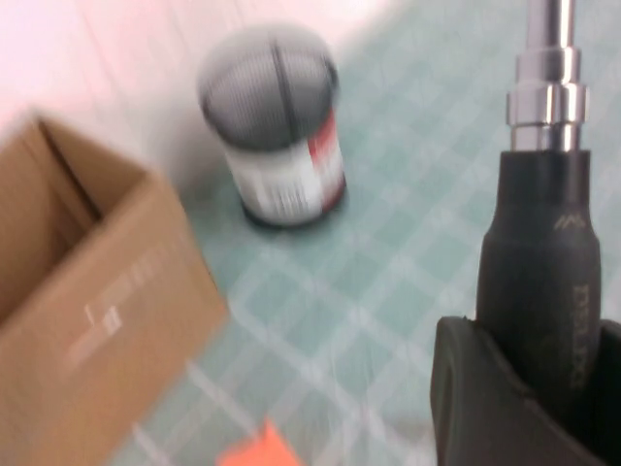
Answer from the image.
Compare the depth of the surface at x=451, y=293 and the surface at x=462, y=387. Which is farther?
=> The surface at x=451, y=293
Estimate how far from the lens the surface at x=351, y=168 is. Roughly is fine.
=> 469 mm
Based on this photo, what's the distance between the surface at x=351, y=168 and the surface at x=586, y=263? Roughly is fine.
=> 373 mm
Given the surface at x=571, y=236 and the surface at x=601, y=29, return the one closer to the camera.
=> The surface at x=571, y=236
